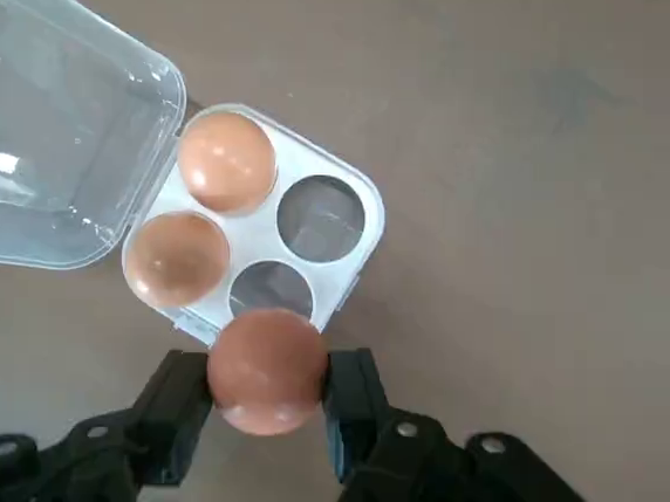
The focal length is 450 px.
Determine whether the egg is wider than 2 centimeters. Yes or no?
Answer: Yes.
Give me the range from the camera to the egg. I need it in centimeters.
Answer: 12.0 centimeters.
